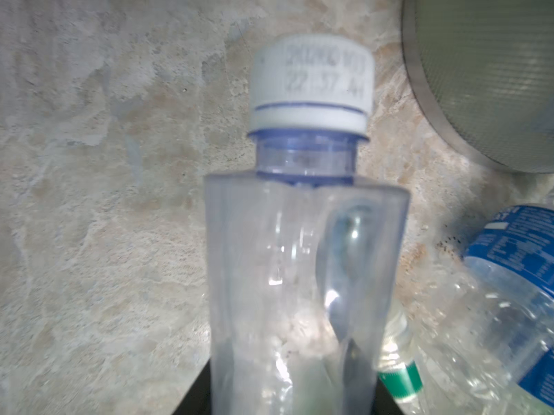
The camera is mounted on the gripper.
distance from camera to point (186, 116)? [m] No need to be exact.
0.18 m
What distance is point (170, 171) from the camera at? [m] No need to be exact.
0.18 m
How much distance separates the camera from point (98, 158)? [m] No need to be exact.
0.18 m
